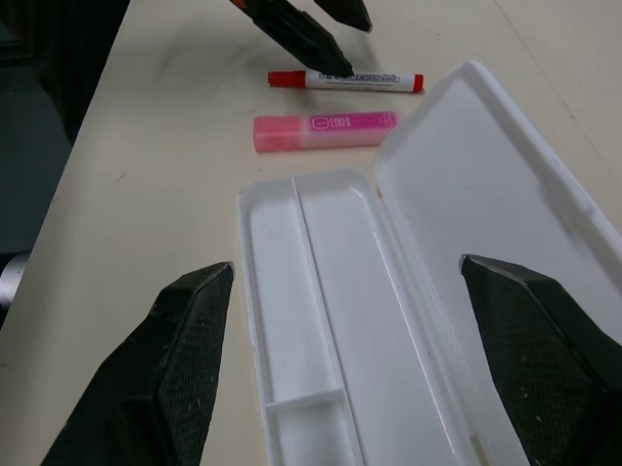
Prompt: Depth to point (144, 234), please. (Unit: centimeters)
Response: It's roughly 25.6 centimeters from the lens.

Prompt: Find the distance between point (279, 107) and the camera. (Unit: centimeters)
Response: It's 32.1 centimeters away.

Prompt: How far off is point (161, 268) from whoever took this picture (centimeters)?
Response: Estimated at 24.3 centimeters.

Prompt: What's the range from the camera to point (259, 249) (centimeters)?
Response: About 24.8 centimeters from the camera.

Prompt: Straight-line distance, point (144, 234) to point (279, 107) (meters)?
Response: ~0.145 meters

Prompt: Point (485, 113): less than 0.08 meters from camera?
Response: no

